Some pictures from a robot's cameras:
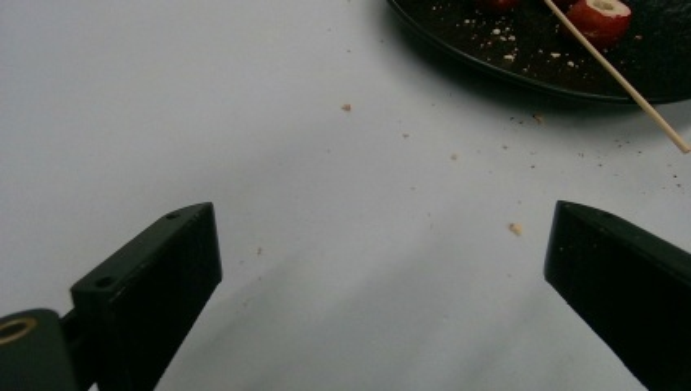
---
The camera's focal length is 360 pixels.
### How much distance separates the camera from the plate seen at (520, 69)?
17.3 centimeters.

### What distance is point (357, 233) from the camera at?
13.4 centimeters.

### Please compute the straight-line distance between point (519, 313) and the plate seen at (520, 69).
11.8 centimeters.

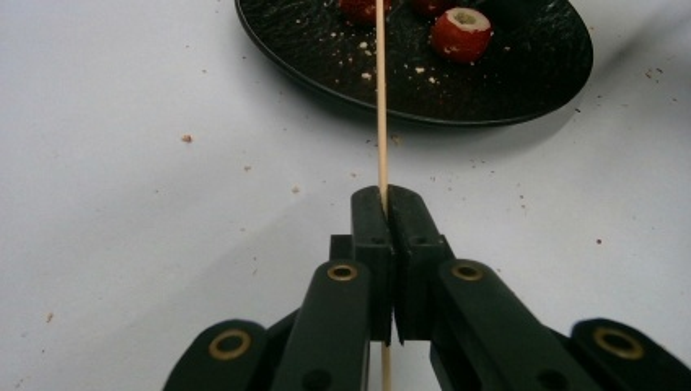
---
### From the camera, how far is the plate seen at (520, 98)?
17.5 centimeters.

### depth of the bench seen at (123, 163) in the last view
15.0 centimeters.

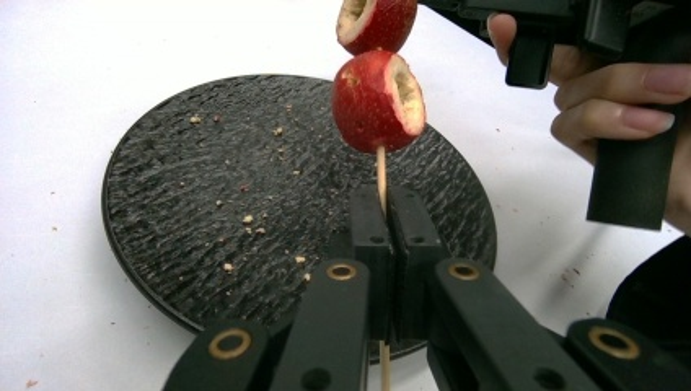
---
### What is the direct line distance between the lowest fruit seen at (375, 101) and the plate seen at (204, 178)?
13.0 centimeters.

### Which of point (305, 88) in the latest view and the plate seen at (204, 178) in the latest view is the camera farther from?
Point (305, 88) in the latest view.

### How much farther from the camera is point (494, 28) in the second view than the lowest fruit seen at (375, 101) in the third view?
13.2 centimeters.

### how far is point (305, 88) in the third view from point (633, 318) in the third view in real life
24.1 centimeters.

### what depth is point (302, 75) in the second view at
15.8 centimeters.

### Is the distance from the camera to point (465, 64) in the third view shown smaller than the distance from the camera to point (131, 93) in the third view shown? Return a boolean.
False

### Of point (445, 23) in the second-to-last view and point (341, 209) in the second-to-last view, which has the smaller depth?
Point (341, 209) in the second-to-last view.

